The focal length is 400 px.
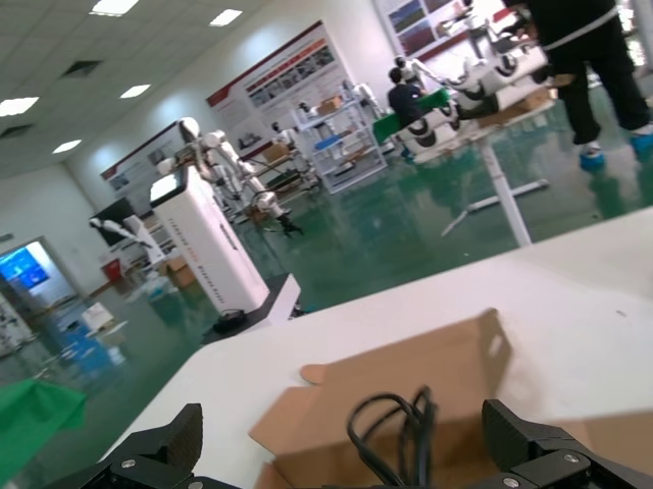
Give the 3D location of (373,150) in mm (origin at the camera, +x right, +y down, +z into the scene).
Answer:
(701, -1480, 6148)

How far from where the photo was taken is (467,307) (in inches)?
22.92

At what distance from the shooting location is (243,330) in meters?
2.15

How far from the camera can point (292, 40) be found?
6.67 m

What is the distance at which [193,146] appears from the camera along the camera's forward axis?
2623 mm

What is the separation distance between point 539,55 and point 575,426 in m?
1.59

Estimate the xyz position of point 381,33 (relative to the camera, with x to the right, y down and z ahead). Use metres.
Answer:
(0.823, -3.335, 6.197)

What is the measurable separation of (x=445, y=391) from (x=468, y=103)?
1477mm

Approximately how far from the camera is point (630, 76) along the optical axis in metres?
2.02

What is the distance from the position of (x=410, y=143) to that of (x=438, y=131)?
133 millimetres

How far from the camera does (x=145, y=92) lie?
7666 mm

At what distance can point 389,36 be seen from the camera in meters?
6.17

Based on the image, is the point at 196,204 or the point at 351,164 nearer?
the point at 196,204

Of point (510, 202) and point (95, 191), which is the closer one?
point (510, 202)

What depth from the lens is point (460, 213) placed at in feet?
9.93

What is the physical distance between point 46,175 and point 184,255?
7053mm

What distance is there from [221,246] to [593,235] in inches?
79.14

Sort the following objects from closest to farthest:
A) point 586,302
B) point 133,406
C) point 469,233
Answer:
1. point 586,302
2. point 469,233
3. point 133,406

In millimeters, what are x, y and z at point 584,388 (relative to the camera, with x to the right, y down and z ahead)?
(239, 133, 369)

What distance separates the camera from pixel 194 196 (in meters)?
2.28

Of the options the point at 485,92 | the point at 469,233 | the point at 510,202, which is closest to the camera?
the point at 485,92

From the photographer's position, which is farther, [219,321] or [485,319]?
[219,321]

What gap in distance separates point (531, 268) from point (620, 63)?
208.9 centimetres
